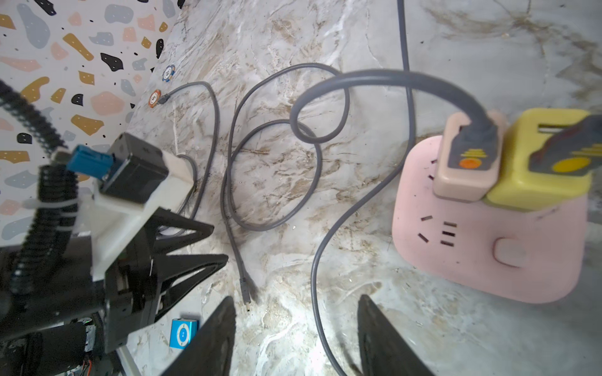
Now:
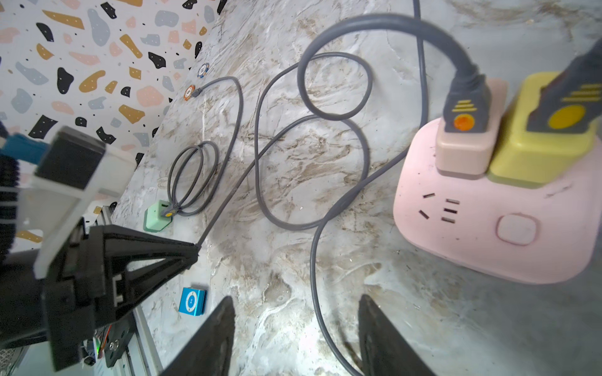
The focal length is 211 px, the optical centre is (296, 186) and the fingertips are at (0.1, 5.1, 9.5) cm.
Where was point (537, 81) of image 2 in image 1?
[535, 118]
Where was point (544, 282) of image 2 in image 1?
[538, 302]
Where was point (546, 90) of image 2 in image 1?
[553, 139]
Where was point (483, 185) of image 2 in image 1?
[478, 208]
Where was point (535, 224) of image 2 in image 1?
[528, 247]
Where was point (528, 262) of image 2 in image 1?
[523, 282]
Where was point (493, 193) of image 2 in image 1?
[487, 216]
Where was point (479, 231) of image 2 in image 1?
[477, 253]
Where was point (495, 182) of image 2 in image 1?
[489, 206]
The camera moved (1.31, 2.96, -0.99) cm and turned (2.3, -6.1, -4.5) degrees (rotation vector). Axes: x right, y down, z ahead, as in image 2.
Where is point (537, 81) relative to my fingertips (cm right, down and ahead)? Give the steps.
In image 1: (535, 118)
Lens distortion: small
Corrected for the turn = (535, 118) rotated by (-2.3, 6.1, 4.5) degrees = (595, 140)
Disparity in y = 140 − 81 = 59 px
Pixels from centre = 140 − 186 = -46 px
Depth = (focal length × move down − pixels from centre × move ahead) ÷ disparity = (211 × 2.96 − (-46) × (-0.99)) ÷ 59 = (624.56 − 45.54) ÷ 59 = 579.02 ÷ 59 = 9.8 cm
Right of the camera ≈ 11.3 cm
Down from the camera ≈ -4.6 cm
Offset = (right, down, depth) − fingertips = (11.3, -4.6, 9.8) − (0.1, 5.1, 9.5) = (11.2, -9.7, 0.3) cm
Between the fingers? no
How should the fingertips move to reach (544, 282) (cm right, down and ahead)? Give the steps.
In image 1: (538, 302)
Lens distortion: small
Corrected for the turn = (538, 302) rotated by (-2.3, 6.1, 4.5) degrees = (593, 355)
Disparity in y = 355 − 282 = 73 px
Pixels from centre = 355 − 186 = 169 px
Depth = (focal length × move down − pixels from centre × move ahead) ÷ disparity = (211 × 2.96 − 169 × (-0.99)) ÷ 73 = (624.56 − (-167.31)) ÷ 73 = 791.87 ÷ 73 = 10.8 cm
Right of the camera ≈ 12.7 cm
Down from the camera ≈ 4.6 cm
Offset = (right, down, depth) − fingertips = (12.7, 4.6, 10.8) − (0.1, 5.1, 9.5) = (12.6, -0.5, 1.3) cm
Between the fingers? no
